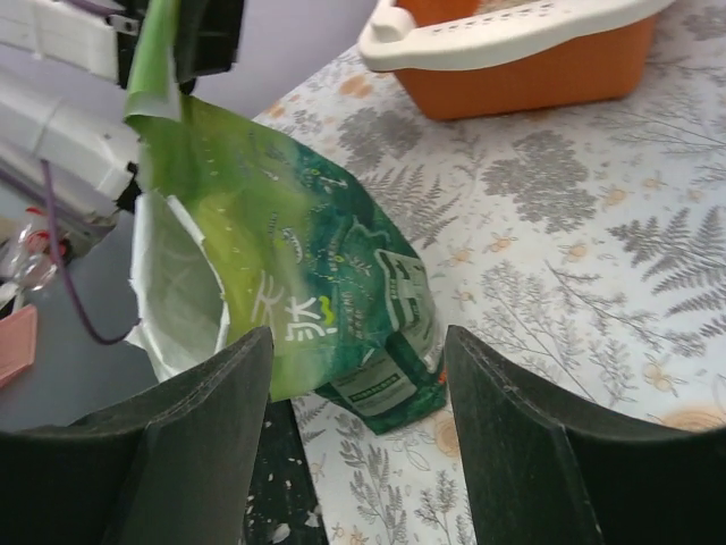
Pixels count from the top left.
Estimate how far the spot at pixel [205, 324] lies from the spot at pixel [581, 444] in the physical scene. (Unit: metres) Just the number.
0.199

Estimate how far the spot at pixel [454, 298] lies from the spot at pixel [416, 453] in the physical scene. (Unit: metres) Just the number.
0.129

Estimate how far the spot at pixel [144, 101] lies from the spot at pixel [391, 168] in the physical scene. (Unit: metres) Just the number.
0.355

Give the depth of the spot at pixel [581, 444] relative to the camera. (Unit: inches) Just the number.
2.3

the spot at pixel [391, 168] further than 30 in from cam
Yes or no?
No.

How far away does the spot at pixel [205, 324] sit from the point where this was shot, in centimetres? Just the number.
22.5

